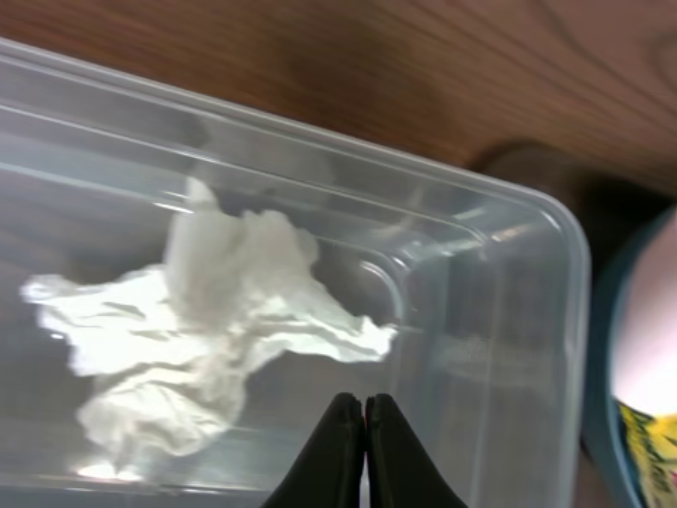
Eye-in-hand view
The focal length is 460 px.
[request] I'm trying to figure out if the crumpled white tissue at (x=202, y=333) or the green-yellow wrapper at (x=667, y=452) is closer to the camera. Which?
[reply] crumpled white tissue
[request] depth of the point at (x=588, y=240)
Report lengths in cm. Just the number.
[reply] 25.7
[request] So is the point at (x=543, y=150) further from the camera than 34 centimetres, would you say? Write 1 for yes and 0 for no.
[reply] 0
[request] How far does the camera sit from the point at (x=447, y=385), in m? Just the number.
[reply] 0.223
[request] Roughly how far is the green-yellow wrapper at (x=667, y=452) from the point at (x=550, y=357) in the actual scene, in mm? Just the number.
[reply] 159
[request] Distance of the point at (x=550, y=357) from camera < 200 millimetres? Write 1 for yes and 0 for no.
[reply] 1
